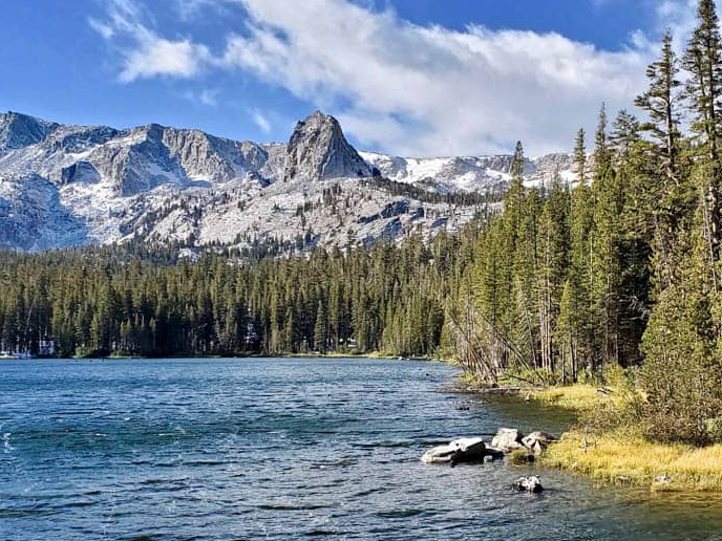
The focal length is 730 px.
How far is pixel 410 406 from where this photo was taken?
209ft

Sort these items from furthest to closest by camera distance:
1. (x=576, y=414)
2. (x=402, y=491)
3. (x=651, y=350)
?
(x=576, y=414), (x=651, y=350), (x=402, y=491)

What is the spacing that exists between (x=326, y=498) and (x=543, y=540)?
940cm

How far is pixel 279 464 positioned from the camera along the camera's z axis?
37196 mm

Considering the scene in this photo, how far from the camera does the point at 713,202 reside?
4931cm

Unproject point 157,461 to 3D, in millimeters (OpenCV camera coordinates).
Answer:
(-10672, 10061, 38403)

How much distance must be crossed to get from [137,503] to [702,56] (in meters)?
45.1

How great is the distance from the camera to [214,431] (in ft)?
163

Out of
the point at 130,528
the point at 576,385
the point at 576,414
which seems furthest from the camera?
the point at 576,385

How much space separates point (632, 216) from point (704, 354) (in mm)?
31019

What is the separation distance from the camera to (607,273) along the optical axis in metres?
66.0

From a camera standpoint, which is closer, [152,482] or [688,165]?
[152,482]

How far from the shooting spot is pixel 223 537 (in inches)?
971

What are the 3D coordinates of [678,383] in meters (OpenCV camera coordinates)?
(14.72, 5.23, 34.52)

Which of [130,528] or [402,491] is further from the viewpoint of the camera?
[402,491]

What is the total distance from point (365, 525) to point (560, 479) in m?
10.9

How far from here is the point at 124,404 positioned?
68.0m

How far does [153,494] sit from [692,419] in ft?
79.7

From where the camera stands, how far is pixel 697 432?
3415cm

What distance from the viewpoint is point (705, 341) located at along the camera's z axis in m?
36.9

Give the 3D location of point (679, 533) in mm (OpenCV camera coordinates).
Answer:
(10375, 8569, 24292)

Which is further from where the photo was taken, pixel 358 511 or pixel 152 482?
pixel 152 482

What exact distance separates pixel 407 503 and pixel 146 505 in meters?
10.3
